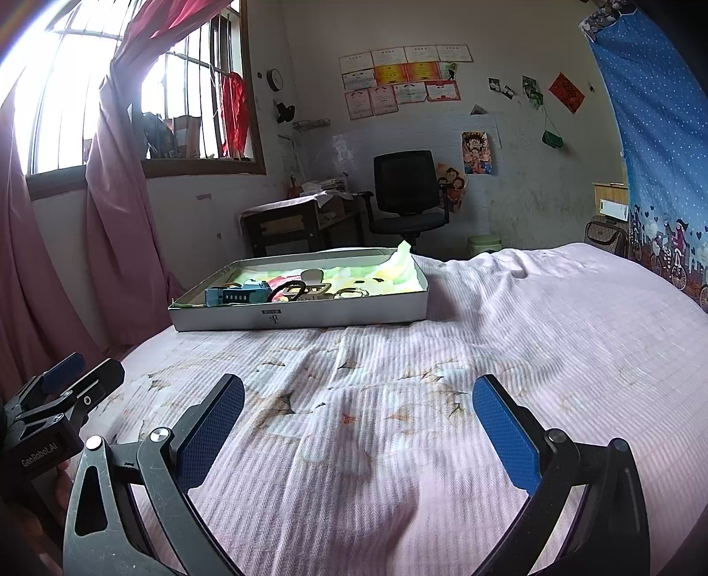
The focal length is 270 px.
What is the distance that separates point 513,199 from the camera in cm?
188.9

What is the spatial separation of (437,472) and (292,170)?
6.588 ft

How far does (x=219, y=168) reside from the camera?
1.041m

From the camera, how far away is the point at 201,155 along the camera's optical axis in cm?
90.2

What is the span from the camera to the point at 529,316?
0.295 meters

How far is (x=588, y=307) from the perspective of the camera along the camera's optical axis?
26.8 centimetres

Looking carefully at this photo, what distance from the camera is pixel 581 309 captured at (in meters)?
0.270

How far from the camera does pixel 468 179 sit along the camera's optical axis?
1.921 metres

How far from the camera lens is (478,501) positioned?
9.9 centimetres

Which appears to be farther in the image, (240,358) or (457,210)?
(457,210)

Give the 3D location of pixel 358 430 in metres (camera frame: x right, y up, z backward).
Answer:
(0.002, -0.083, -0.160)

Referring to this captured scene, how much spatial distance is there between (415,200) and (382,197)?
247 mm

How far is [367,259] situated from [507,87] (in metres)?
2.334

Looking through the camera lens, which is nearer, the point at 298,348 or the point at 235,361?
the point at 235,361

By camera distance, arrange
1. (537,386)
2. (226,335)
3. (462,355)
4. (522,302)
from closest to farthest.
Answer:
(537,386), (462,355), (226,335), (522,302)

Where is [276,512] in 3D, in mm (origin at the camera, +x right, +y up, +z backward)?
(-36, -97, -91)

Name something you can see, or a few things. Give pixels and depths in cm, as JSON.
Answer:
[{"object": "jewelry", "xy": [310, 290], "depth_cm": 33.4}]

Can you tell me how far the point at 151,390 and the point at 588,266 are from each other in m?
0.731
